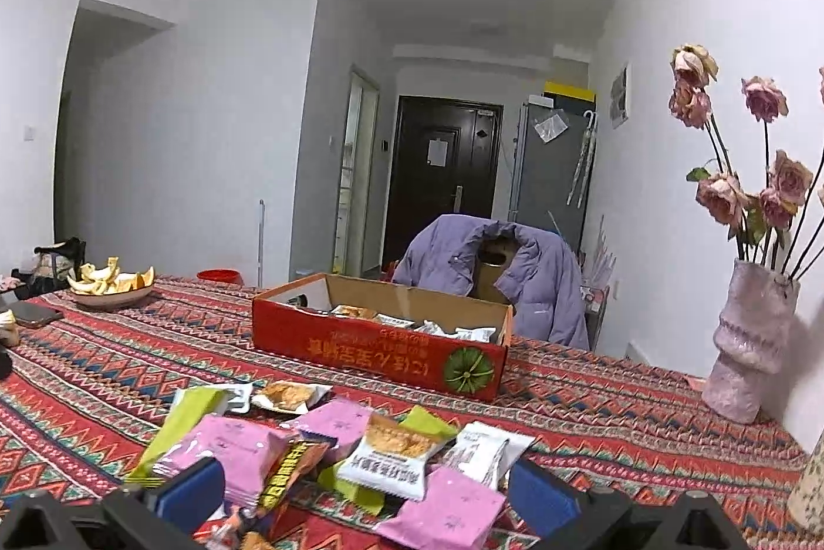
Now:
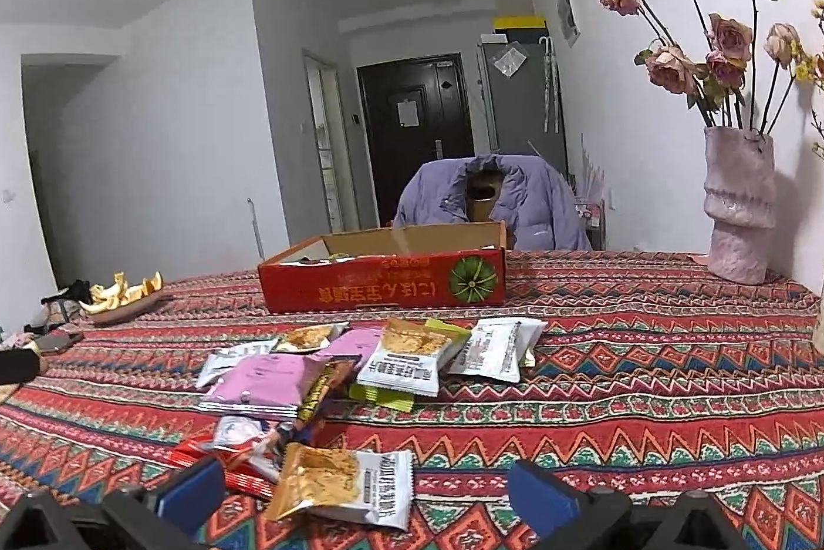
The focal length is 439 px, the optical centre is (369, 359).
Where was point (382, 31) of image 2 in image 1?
[433, 66]
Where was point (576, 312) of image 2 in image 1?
[564, 427]
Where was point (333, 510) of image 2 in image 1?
out of view
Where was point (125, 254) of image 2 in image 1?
[127, 221]
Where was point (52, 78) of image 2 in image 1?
[104, 28]
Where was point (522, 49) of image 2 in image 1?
[565, 118]
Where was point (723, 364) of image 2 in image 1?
hidden
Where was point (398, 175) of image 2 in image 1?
[412, 211]
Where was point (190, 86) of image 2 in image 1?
[234, 73]
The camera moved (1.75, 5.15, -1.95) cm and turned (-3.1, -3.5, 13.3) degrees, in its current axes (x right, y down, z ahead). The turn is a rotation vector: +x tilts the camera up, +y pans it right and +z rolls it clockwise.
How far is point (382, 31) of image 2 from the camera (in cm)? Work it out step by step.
In image 1: (433, 66)
Lens distortion: too large to triangulate
Depth ≈ 389.5 cm
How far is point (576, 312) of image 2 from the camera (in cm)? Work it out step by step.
In image 1: (564, 427)
Lens distortion: too large to triangulate
Depth ≈ 46.3 cm
